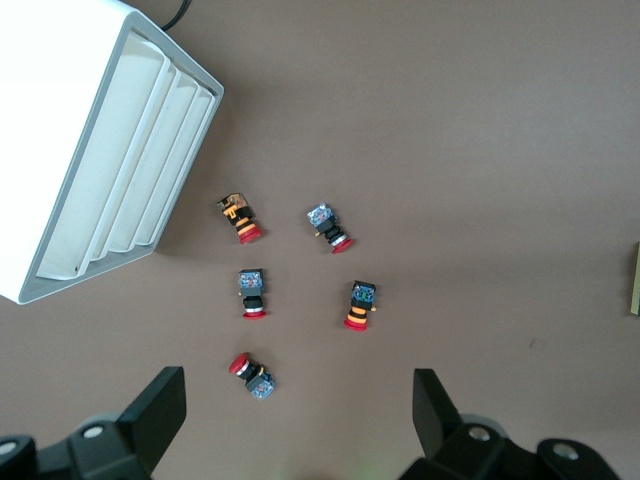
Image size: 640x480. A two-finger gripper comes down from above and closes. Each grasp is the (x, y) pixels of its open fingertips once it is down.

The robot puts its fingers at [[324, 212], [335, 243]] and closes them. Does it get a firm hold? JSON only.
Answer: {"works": false, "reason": "too_narrow"}

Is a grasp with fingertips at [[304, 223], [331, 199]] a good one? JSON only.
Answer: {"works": true}

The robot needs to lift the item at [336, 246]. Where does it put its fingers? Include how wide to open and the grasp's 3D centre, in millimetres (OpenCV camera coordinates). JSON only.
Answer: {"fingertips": [[316, 237], [343, 218]], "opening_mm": 52, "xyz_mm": [11, -26, 611]}

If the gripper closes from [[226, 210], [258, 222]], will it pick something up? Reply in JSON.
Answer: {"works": false, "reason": "too_narrow"}

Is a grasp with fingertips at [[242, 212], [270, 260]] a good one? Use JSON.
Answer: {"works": false, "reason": "finger_hits_object"}

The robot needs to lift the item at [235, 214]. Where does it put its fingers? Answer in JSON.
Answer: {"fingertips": [[228, 225], [256, 207]]}

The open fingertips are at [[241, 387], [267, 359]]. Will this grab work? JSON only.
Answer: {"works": true}

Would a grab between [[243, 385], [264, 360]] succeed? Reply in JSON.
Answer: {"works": true}

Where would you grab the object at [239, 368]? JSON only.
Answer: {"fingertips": [[243, 383], [265, 362]]}

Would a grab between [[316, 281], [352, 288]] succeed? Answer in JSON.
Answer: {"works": false, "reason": "finger_hits_object"}

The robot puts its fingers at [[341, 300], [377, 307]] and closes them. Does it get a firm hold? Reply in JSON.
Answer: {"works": true}

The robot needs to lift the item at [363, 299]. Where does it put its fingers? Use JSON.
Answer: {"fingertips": [[343, 300], [375, 307]]}

